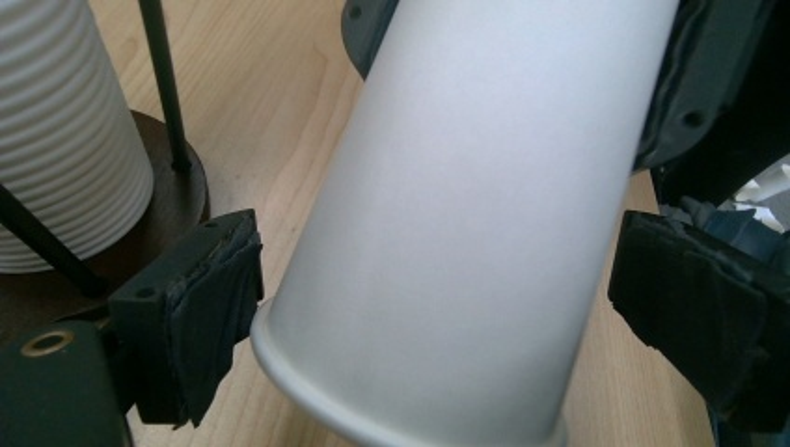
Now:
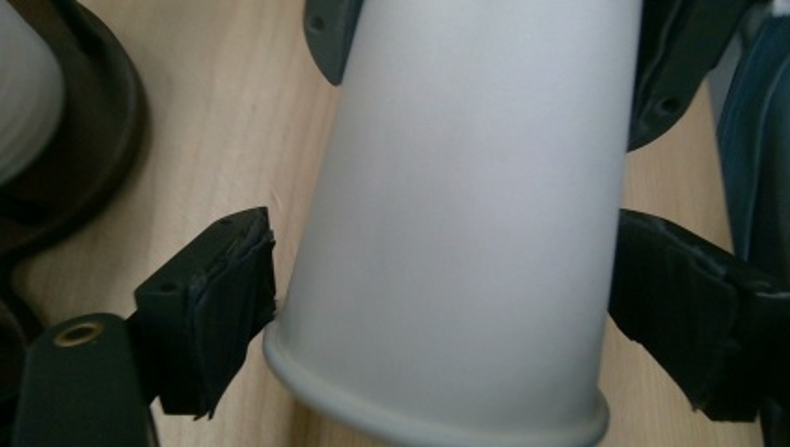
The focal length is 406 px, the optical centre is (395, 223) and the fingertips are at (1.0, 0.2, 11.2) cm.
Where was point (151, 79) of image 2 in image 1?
[217, 196]
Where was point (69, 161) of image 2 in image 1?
[138, 249]
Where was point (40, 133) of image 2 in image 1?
[127, 222]
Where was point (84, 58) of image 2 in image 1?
[173, 174]
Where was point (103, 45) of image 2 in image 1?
[190, 166]
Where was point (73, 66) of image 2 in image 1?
[163, 178]
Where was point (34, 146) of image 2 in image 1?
[120, 232]
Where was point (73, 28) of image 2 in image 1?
[174, 152]
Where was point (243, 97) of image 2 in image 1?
[287, 219]
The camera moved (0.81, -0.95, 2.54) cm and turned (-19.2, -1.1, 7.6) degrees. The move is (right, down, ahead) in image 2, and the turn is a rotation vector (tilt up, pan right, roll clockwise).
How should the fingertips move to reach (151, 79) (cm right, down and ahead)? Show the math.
In image 1: (217, 196)
Lens distortion: small
Without the rotation = (217, 196) rotated by (19.2, 1.1, -7.6) degrees = (202, 78)
Shift in x = 202 − 151 = 51 px
Pixels from centre = 202 − 395 = -193 px
Depth = (focal length × move right − pixels from centre × move ahead) / shift = (406 × 0.81 − (-193) × 2.54) / 51 = (328.86 − (-490.22)) / 51 = 819.08 / 51 = 16.1 cm
Right of the camera ≈ -9.8 cm
Down from the camera ≈ -5.8 cm
Offset = (right, down, depth) − fingertips = (-9.8, -5.8, 16.1) − (1.0, 0.2, 11.2) = (-10.8, -6.0, 4.9) cm
Between the fingers? no
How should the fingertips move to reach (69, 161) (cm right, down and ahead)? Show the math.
In image 1: (138, 249)
Lens distortion: small
Without the rotation = (138, 249) rotated by (19.2, 1.1, -7.6) degrees = (140, 146)
Shift in x = 140 − 69 = 71 px
Pixels from centre = 140 − 395 = -255 px
Depth = (focal length × move right − pixels from centre × move ahead) / shift = (406 × 0.81 − (-255) × 2.54) / 71 = (328.86 − (-647.7)) / 71 = 976.56 / 71 = 13.8 cm
Right of the camera ≈ -11.2 cm
Down from the camera ≈ -2.2 cm
Offset = (right, down, depth) − fingertips = (-11.2, -2.2, 13.8) − (1.0, 0.2, 11.2) = (-12.2, -2.4, 2.6) cm
Between the fingers? no
